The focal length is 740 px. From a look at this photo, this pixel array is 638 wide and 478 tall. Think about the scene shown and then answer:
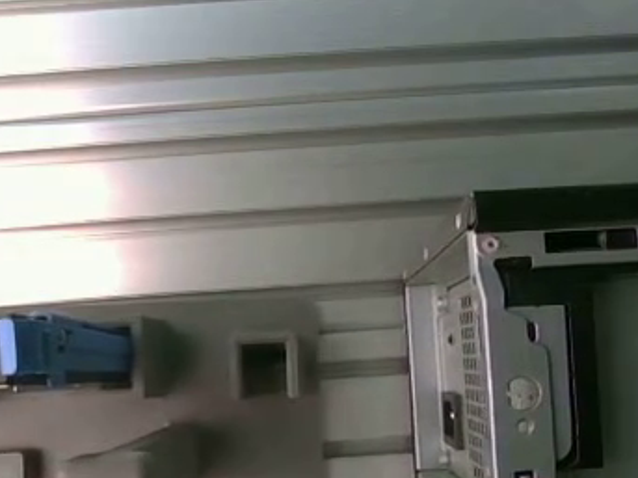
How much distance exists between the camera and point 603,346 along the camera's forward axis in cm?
21.2

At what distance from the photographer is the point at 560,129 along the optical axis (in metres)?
0.389

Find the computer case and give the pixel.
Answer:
(480,434)

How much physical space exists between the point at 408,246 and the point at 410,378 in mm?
67

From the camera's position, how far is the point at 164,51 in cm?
39.6

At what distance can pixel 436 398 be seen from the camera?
352 millimetres

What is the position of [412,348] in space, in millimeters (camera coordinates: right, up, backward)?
(46, -55, -361)

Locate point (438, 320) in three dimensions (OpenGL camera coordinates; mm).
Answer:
(58, -40, -356)

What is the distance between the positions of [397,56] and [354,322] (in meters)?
0.140

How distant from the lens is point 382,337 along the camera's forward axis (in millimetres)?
371

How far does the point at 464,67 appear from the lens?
39.4 centimetres

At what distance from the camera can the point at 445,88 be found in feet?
1.287

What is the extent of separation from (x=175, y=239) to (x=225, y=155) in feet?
0.165

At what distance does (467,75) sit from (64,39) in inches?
8.28

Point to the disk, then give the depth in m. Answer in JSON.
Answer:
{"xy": [67, 350], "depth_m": 0.250}

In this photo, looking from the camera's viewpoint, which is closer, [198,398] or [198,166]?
[198,398]

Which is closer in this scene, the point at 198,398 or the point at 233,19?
the point at 198,398

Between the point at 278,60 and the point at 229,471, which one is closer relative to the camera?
the point at 229,471

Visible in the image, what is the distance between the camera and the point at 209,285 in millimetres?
376
